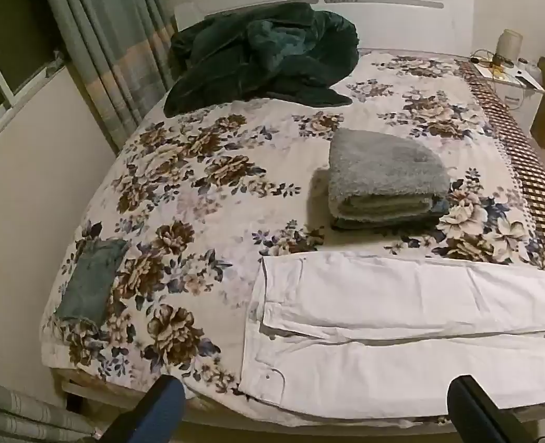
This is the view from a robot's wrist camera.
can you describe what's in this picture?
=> a bed with a floral sheet has several clothes and folded fabrics laid out on it, with a curtain on the left and gripper tips showing at the bottom.
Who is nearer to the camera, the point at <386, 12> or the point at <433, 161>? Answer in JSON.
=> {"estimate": "point at <433, 161>"}
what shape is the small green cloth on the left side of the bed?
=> it's roughly rectangular.
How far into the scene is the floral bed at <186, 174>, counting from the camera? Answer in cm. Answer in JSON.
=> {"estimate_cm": 111.8}
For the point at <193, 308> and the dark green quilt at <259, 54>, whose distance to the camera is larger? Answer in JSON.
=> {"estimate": "dark green quilt at <259, 54>"}
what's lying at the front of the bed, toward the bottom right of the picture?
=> a pair of white pants
